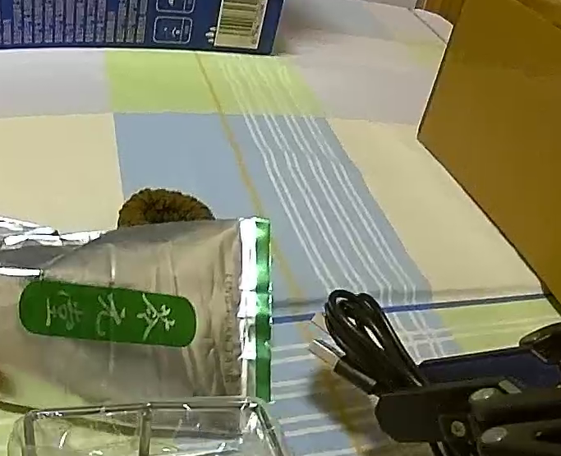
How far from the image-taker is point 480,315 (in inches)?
12.01

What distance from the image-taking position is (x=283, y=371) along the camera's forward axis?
0.245 metres

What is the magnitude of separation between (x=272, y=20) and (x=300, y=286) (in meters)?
0.262

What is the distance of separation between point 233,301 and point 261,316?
12mm

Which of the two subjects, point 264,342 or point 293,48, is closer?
point 264,342

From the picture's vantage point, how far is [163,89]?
40.4cm

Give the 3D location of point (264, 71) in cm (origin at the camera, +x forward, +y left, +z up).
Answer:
(46.1, 1.0, 12.0)

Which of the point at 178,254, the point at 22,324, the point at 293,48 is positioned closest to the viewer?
the point at 22,324

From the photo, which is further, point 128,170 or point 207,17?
point 207,17

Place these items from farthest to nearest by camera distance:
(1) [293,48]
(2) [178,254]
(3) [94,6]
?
(1) [293,48] > (3) [94,6] > (2) [178,254]

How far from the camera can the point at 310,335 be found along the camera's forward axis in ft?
0.866

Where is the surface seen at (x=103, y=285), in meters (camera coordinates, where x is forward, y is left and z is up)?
(0.200, 0.060, -0.019)

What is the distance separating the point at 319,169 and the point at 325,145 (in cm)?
3.3

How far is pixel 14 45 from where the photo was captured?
1.347 feet

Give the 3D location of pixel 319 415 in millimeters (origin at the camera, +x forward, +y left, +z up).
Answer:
(232, -16, -72)

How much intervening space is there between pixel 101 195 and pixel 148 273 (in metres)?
0.105

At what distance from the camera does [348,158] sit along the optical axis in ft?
1.272

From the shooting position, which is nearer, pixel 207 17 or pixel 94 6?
pixel 94 6

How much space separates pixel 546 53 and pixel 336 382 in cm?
21.9

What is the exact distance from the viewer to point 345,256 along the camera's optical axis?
311mm

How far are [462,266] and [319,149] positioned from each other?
0.118 m

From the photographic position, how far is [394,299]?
29.7 cm

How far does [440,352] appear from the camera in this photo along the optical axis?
276 millimetres
